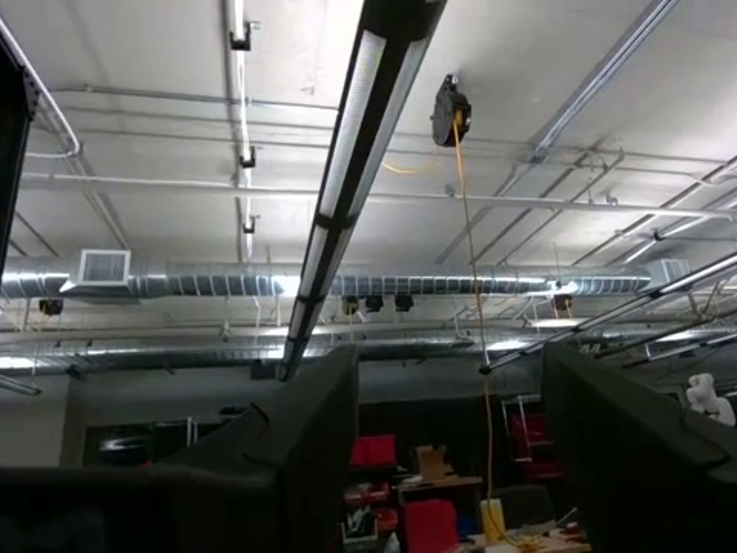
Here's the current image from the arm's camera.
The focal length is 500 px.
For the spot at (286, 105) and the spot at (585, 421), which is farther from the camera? the spot at (286, 105)
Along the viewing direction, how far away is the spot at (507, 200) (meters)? 3.36 meters
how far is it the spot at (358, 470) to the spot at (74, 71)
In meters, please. 2.25 meters
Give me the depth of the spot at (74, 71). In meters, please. 2.40 meters
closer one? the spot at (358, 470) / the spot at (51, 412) the spot at (358, 470)
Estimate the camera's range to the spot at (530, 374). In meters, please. 5.32 meters
